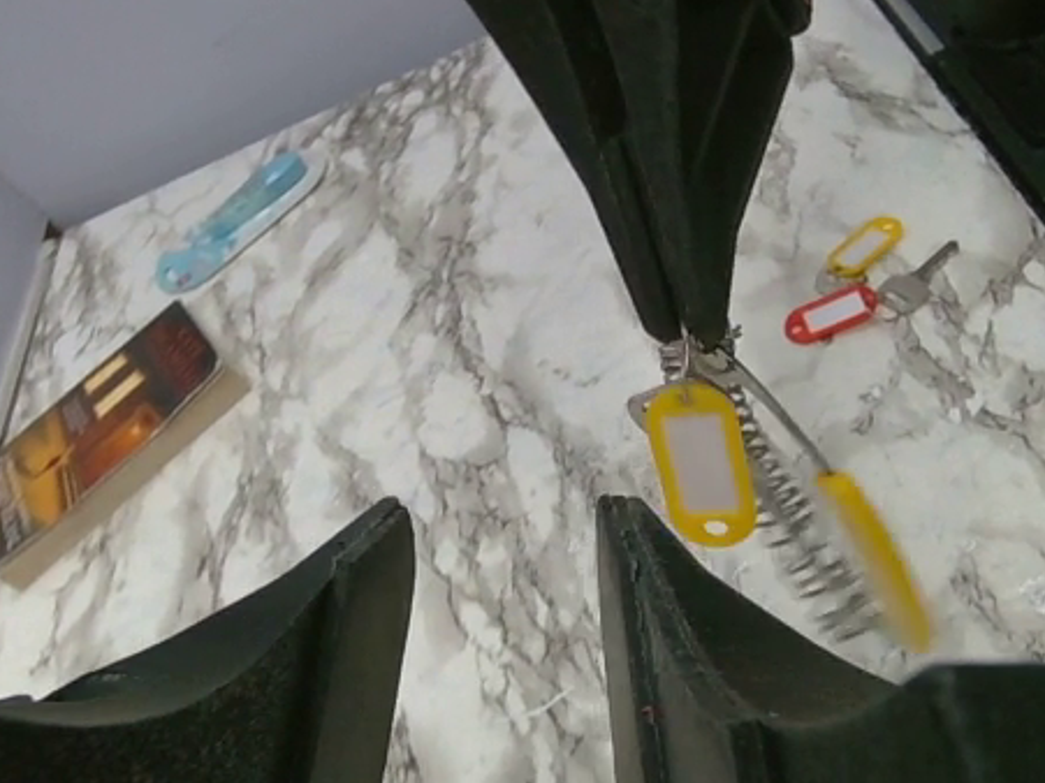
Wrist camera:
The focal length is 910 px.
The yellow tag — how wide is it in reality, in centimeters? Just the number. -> 2.1
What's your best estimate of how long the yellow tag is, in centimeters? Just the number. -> 4.4
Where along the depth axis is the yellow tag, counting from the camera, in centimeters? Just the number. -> 21.7
